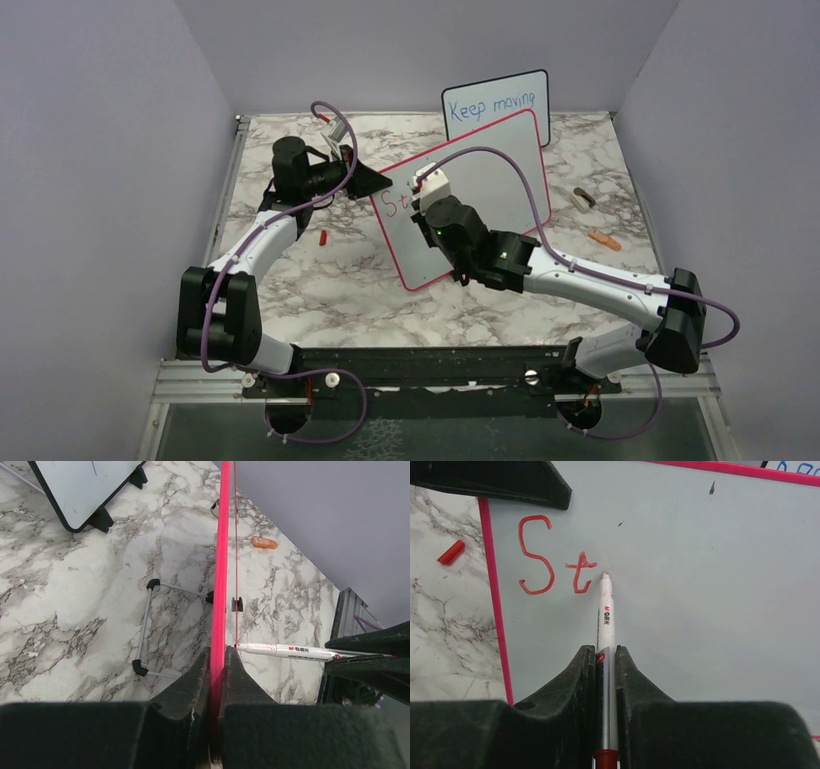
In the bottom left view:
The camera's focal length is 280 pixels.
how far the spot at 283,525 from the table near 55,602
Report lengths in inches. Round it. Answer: About 25 in.
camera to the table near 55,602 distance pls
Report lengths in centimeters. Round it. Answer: About 36 cm.
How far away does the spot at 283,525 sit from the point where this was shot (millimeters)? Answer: About 785 mm.
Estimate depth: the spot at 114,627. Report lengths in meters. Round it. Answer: About 0.38 m.
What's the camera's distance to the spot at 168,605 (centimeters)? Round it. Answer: About 44 cm.
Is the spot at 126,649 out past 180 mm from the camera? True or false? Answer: True.
